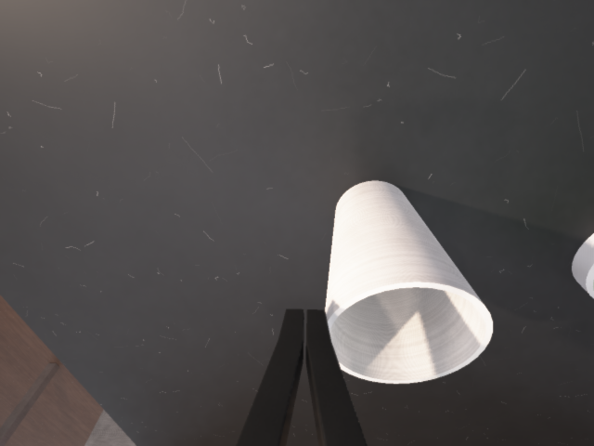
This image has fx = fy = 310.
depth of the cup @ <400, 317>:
199 millimetres
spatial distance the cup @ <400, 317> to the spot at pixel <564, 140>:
157 millimetres
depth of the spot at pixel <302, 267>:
280 millimetres
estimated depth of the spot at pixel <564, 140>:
204 millimetres
